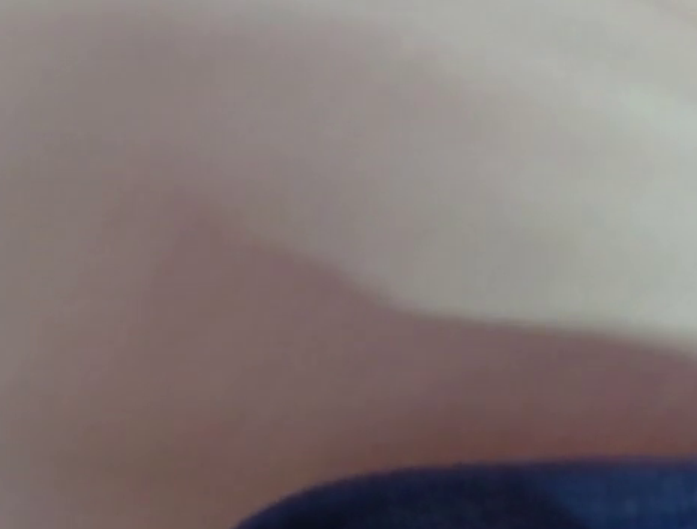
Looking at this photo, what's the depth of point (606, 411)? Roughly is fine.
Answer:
4 inches
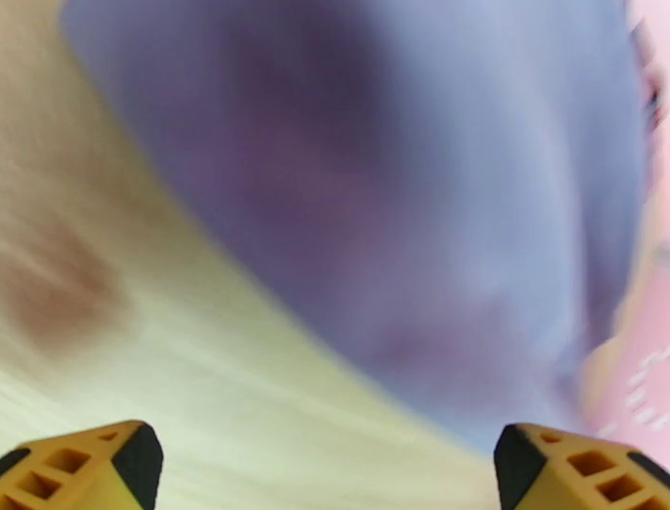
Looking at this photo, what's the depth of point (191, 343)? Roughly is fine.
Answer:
5 inches
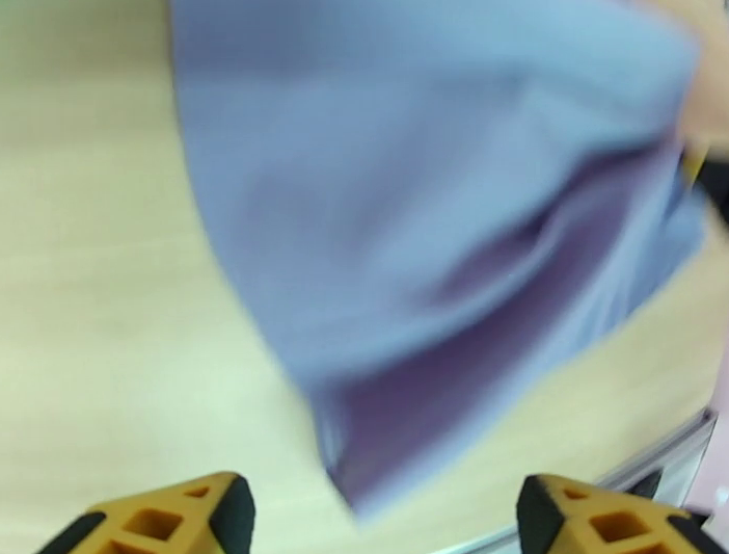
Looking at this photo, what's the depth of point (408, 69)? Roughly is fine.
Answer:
9 inches
